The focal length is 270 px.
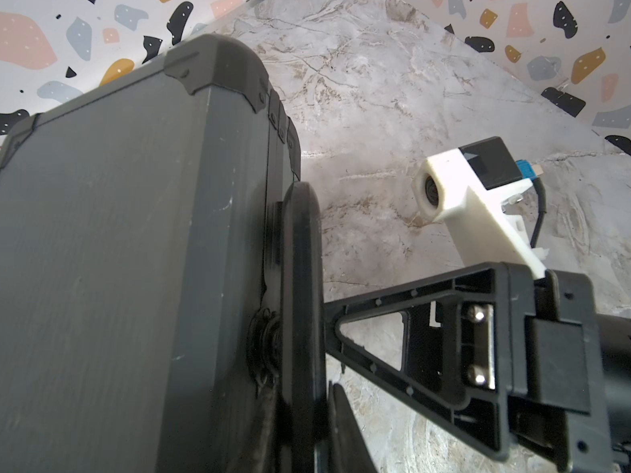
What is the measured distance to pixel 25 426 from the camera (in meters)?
0.10

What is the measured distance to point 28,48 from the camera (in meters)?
0.28

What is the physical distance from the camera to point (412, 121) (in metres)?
0.35

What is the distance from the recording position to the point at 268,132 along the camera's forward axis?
14.8 cm

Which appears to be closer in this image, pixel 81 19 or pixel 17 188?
pixel 17 188

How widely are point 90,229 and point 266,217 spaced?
0.288ft

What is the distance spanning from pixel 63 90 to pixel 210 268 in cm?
40.1

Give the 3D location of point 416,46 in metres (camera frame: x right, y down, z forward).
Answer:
(0.142, -0.253, 0.402)

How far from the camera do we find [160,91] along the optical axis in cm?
14.8

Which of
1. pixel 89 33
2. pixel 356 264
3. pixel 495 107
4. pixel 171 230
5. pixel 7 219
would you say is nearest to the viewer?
pixel 171 230

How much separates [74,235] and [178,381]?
102mm

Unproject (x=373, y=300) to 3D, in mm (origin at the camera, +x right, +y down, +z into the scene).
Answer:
(27, 29, 127)

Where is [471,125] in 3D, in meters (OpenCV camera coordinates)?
(0.200, -0.133, 0.363)

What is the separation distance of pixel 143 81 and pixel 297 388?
0.18 meters

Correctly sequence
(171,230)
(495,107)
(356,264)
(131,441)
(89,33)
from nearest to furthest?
(131,441) < (171,230) < (356,264) < (89,33) < (495,107)

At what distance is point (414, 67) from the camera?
387mm

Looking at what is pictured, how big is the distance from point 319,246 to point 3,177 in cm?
25.1

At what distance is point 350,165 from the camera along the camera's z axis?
12.72 inches

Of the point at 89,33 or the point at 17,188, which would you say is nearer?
the point at 17,188

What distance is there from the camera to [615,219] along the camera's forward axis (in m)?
0.34

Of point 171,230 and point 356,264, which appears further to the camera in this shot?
point 356,264

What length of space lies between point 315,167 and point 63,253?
9.47 inches

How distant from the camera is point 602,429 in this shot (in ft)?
0.30
